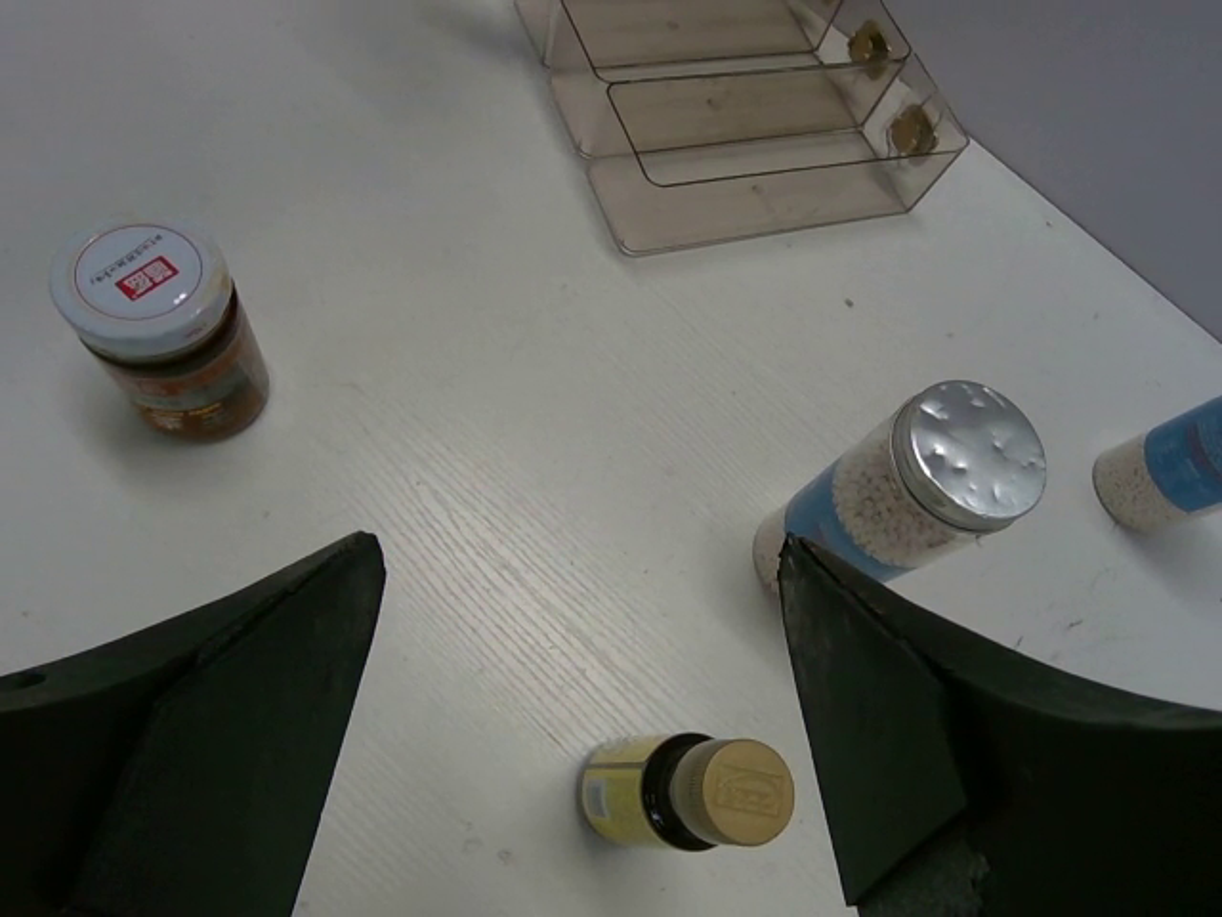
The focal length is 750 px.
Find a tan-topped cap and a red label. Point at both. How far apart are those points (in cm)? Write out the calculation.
Tan-topped cap: pixel (732, 788), depth: about 20.5 cm
Red label: pixel (142, 281), depth: about 28.6 cm
Difference across the image: about 26.8 cm
Depth difference = 28.6 - 20.5 = 8.1 cm
Total distance = sqrt(difference across the image^2 + depth difference^2) = sqrt(26.8^2 + 8.1^2) = 28.0 cm
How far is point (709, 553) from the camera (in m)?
0.397
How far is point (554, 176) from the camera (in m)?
0.475
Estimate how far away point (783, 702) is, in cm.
37.5
